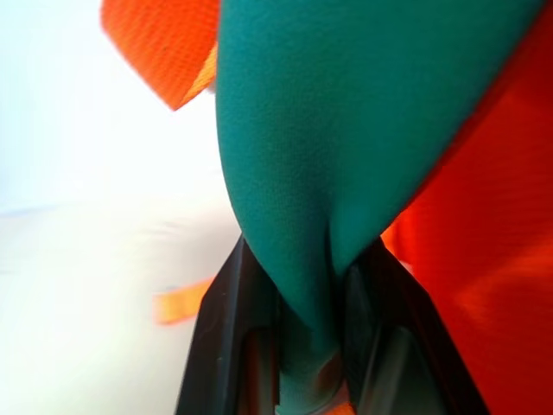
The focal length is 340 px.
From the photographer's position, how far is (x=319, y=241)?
6.3cm

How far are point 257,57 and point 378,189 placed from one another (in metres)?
0.030

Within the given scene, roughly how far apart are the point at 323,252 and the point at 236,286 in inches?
0.68

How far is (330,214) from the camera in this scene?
6.2 cm

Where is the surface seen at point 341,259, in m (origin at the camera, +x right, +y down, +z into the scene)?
(0.013, 0.010, 0.065)

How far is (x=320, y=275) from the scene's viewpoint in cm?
6.5

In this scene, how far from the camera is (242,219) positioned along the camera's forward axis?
6.2 centimetres

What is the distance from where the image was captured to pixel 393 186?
0.059 meters

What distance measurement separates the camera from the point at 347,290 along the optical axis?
66 mm

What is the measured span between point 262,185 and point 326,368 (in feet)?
0.149

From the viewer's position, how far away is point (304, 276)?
6.3cm

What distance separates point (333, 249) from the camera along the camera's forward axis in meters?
0.065

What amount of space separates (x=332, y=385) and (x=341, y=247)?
0.038 metres

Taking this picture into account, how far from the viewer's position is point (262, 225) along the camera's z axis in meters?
0.060

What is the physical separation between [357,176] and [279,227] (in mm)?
16

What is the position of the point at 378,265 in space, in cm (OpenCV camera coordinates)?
(2.0, 1.1, 6.5)

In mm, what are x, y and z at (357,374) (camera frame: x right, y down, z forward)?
(16, 32, 65)
